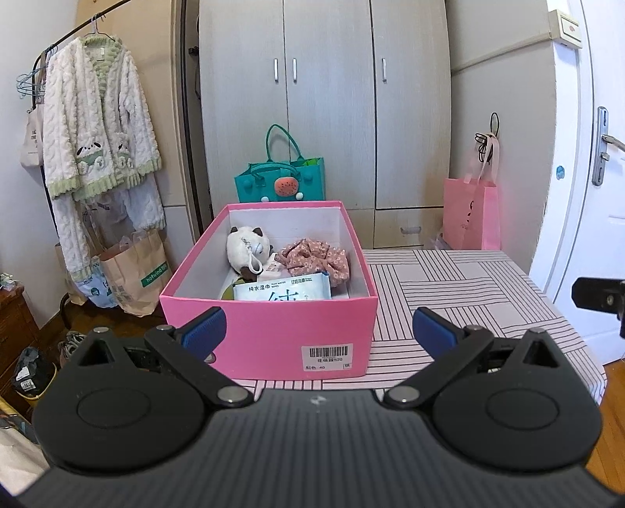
How far is the spot at (129, 233) from where the picture was taken? Round it. Tell me briefly.

128 cm.

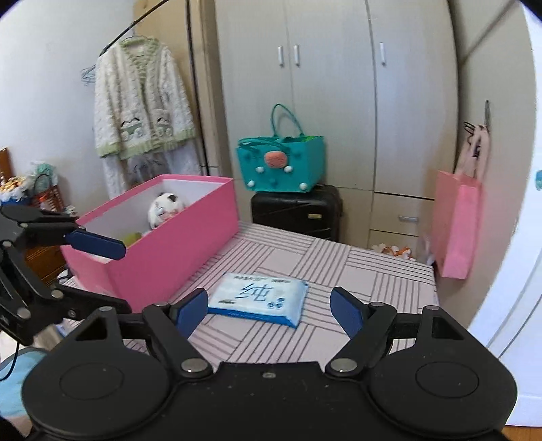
How far is the spot at (359, 285) from where the picture was taken? Round it. Tell me briefly.

34 cm.

